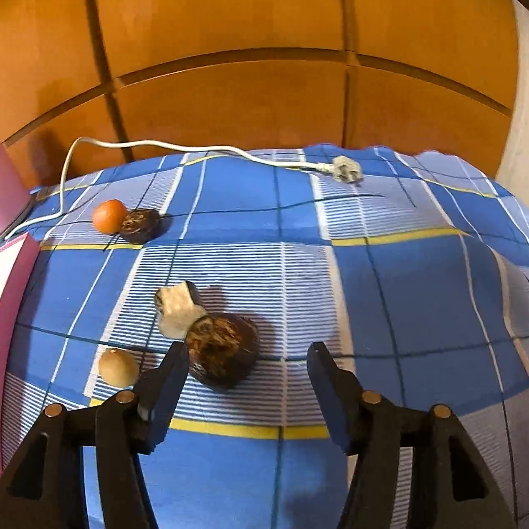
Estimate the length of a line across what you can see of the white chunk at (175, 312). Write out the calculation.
Real size ≈ 2.9 cm
Opposite edges: (157, 317), (201, 306)
Size in the image = √((201 − 157)² + (317 − 306)²) = 45 px
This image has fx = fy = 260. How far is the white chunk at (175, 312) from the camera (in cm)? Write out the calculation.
Depth = focal length × real size / size in the image = 260 × 2.9 / 45 = 16.8 cm
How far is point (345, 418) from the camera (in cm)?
6.6
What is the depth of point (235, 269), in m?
0.209
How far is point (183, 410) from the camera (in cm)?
13.7
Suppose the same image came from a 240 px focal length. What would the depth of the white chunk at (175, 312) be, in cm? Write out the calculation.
Depth = focal length × real size / size in the image = 240 × 2.9 / 45 = 15.5 cm
